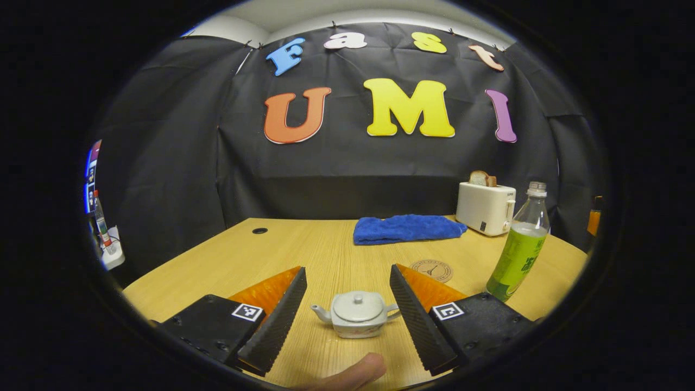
1. Depth reading at the teapot located at [355, 315] in mm? Roughly is fine.
I'd estimate 122 millimeters.
2. how much deeper in the frame is the surface at [313, 84] than the surface at [437, 309]
I need it in mm. Roughly is fine.
Just about 531 millimeters.
3. depth from camera for the surface at [399, 166]
I need it in mm. Roughly is fine.
I'd say 575 millimeters.
4. Q: distance between the surface at [313, 84] and the teapot located at [355, 315] in mm? Roughly is fine.
About 856 millimeters.
5. Depth ordering question: the surface at [473, 107] in front of the surface at [406, 310] relative to the camera?
Nope.
6. Ranking the surface at [308, 173] and the surface at [220, 291] by distance from the camera, which comes out farther?
The surface at [308, 173] is more distant.
7. The surface at [437, 309] from the surface at [473, 107], distance in mm? Roughly is fine.
Roughly 802 millimeters.
